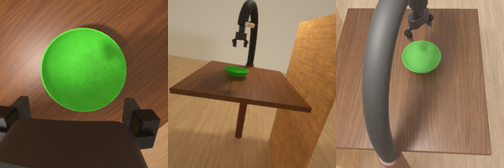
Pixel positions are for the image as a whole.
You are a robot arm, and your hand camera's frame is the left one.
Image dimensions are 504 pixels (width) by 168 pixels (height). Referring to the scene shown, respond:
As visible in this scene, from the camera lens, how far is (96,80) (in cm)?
35.6

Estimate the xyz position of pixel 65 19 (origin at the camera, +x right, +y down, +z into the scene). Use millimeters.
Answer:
(-43, -147, 318)

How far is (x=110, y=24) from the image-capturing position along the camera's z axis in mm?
318

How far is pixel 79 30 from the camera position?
0.279 m

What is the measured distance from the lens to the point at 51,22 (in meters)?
0.321

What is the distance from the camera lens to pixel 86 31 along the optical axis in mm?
286

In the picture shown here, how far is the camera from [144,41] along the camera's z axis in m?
0.326

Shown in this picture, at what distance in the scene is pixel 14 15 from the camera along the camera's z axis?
1.040 ft

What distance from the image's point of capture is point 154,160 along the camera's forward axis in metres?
1.651

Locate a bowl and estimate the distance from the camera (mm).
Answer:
(83, 69), 349 mm

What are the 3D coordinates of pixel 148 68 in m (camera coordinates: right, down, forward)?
(0.161, -0.037, 0.346)
